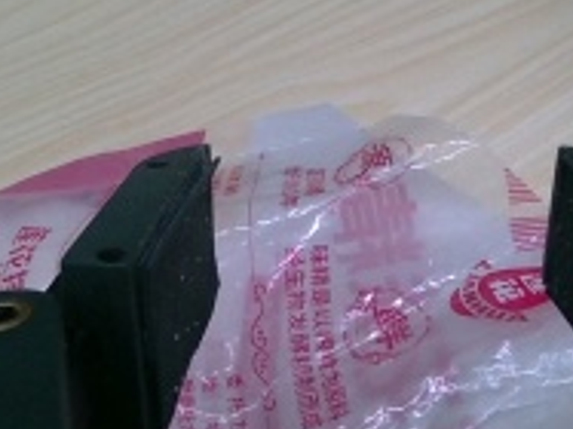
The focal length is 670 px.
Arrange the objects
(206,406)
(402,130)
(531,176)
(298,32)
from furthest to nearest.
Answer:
1. (298,32)
2. (531,176)
3. (402,130)
4. (206,406)

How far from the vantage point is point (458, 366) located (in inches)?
5.32

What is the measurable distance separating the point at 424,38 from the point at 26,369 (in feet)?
0.721

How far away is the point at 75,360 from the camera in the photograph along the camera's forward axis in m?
0.073

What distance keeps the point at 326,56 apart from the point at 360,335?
13.6cm

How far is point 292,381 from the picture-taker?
5.64 inches

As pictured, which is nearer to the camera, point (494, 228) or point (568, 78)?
point (494, 228)

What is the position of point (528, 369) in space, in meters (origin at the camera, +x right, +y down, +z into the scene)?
(0.048, 0.030, 0.128)

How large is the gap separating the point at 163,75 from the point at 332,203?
12.3 centimetres

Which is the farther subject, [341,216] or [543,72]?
[543,72]

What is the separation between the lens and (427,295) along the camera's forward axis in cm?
15.0

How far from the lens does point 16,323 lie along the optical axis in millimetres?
72

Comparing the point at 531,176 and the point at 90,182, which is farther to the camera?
the point at 531,176

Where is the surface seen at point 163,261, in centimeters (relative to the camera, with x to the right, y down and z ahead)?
(-1.4, 0.6, 8.0)

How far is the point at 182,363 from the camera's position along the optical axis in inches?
3.45

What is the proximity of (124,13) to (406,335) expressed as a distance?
196 millimetres

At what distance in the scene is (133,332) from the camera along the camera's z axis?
7.5 cm

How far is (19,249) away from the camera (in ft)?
0.529

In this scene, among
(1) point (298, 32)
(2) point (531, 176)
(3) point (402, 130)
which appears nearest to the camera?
(3) point (402, 130)

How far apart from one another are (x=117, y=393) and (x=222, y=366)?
0.069 metres

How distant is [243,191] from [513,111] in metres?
0.114

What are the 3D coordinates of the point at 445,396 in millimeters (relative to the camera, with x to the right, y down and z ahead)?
(32, 36, 130)

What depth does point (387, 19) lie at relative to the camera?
261mm
